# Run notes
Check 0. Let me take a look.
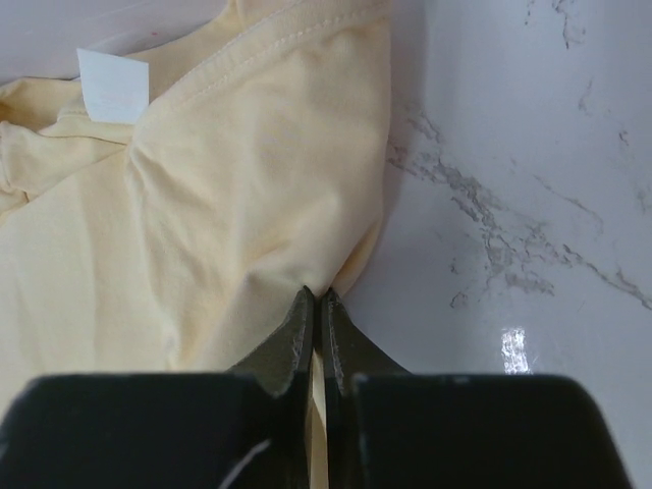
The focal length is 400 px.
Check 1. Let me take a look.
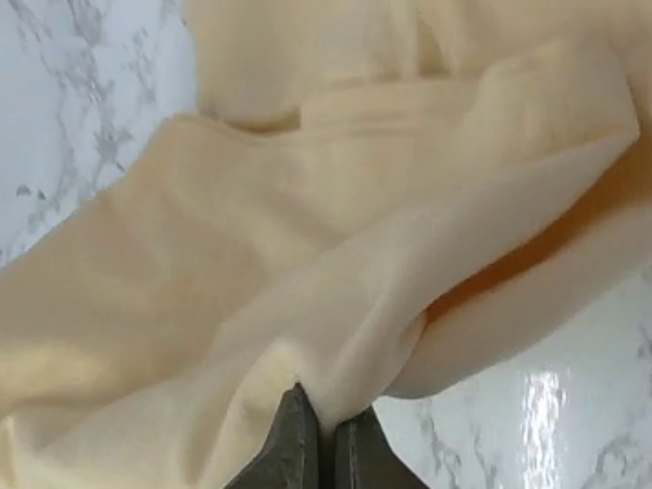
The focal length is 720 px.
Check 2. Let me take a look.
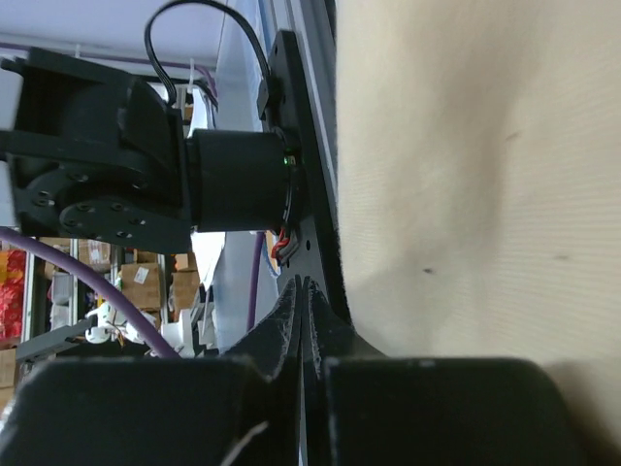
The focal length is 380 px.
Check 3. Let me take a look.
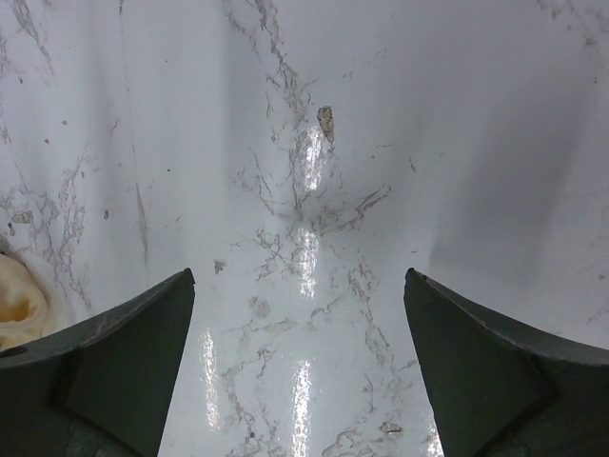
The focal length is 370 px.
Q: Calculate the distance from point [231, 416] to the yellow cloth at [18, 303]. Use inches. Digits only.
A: 7.1
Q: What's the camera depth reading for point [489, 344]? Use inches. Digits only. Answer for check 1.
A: 7.5
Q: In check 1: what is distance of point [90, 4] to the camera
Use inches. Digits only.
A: 16.7
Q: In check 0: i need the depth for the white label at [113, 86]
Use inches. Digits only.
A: 6.0
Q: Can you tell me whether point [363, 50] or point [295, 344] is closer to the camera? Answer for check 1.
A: point [295, 344]
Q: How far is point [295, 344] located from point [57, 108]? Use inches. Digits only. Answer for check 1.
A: 14.1
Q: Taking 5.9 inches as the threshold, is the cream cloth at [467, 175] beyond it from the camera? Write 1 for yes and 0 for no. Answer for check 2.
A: 0
